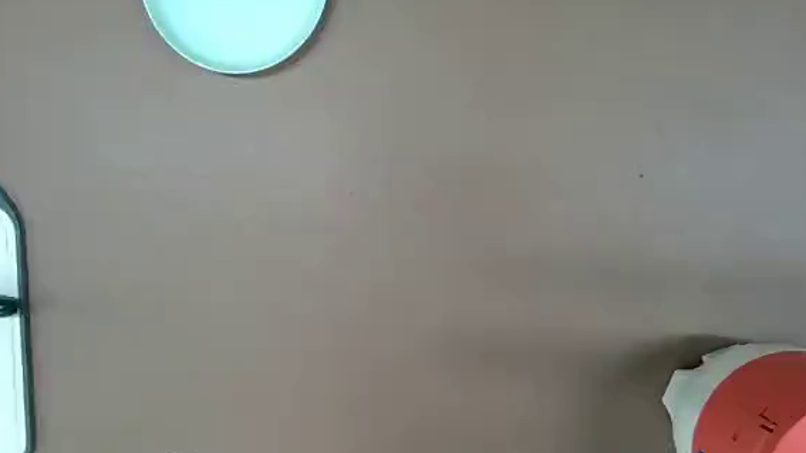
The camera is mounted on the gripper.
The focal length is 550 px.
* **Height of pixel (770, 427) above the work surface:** 160 mm
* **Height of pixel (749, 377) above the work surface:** 100 mm
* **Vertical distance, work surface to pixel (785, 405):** 155 mm
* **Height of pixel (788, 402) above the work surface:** 155 mm
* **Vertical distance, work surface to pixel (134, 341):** 0 mm
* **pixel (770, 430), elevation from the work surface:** 163 mm
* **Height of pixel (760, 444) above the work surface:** 163 mm
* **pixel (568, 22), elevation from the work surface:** 0 mm
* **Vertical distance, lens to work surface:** 589 mm
